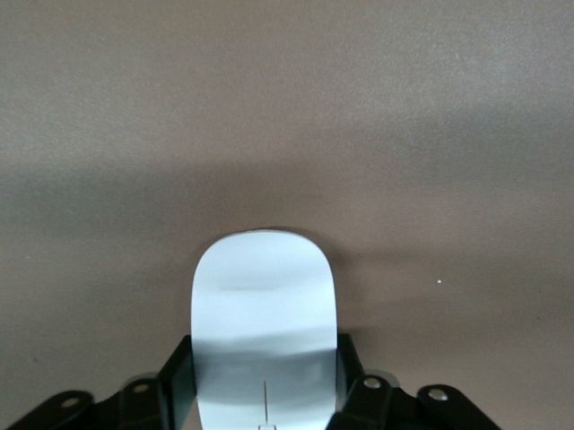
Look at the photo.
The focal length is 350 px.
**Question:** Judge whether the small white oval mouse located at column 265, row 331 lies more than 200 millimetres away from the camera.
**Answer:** nope

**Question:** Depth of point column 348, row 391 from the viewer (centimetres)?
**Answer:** around 12.1 centimetres

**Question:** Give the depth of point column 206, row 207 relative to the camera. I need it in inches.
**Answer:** around 5.6 inches

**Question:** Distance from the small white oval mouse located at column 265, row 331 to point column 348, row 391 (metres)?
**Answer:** around 0.039 metres

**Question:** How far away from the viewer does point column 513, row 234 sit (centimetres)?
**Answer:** around 14.7 centimetres

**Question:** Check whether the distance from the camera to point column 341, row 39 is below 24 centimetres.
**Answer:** yep

